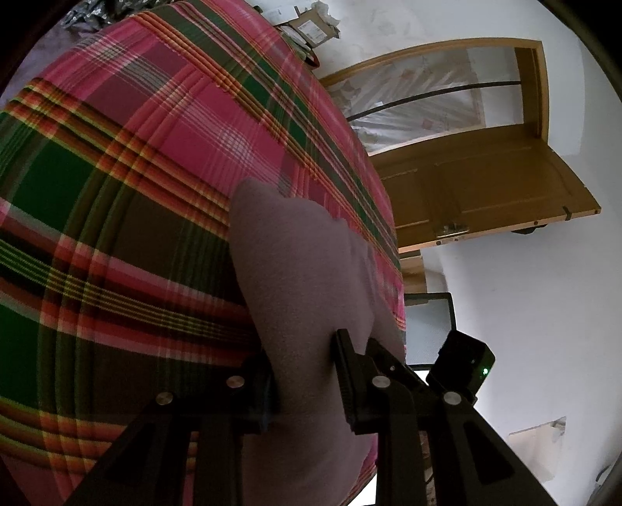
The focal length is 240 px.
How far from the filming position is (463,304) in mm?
1144

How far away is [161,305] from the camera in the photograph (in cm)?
10.2

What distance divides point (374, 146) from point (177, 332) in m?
2.031

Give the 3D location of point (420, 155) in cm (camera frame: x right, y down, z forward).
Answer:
(82.6, -87.0, 146.2)

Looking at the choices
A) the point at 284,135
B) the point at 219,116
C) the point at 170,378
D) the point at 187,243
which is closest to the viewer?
the point at 170,378

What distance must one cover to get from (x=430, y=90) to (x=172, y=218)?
1865 mm

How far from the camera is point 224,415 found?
66 mm

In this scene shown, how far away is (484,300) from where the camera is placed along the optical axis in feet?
3.538

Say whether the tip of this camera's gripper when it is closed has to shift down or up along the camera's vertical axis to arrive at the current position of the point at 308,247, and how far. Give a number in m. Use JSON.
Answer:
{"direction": "up", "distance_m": 0.049}

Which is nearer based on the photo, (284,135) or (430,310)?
(284,135)

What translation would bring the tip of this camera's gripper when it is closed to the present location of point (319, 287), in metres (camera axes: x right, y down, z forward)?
(0.006, -0.027, 0.001)

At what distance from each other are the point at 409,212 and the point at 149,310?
135.2cm

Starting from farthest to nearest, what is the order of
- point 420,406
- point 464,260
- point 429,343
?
1. point 464,260
2. point 429,343
3. point 420,406

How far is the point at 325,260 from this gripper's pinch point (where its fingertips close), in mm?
45

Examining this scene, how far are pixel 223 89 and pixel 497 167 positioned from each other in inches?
62.72

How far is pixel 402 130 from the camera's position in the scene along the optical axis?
59.62 inches

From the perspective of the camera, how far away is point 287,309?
0.381ft

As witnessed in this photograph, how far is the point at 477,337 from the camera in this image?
1.035 metres

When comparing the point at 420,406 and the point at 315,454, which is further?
the point at 315,454

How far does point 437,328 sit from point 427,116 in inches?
59.50

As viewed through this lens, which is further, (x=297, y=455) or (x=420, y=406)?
(x=297, y=455)

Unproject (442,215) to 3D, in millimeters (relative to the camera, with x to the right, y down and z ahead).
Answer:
(704, -304, 1088)

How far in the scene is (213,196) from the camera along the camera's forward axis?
140 mm

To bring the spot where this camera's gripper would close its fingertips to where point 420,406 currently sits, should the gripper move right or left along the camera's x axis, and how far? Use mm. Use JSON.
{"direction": "right", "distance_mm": 43}

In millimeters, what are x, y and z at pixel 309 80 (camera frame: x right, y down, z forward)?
(2, -364, 340)

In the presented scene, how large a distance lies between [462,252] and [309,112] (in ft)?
4.442

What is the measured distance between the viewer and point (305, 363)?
0.110 m
